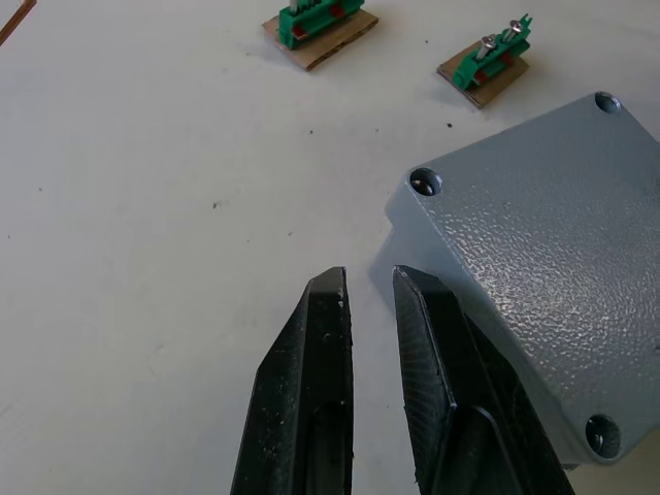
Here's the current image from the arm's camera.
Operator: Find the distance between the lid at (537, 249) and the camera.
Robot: 89 millimeters
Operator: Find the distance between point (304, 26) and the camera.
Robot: 162 millimeters
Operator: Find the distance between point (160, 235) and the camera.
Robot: 127 millimeters
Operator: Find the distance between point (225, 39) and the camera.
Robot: 163 millimeters
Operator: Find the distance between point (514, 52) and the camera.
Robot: 178 millimeters
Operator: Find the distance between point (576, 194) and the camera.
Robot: 97 millimeters
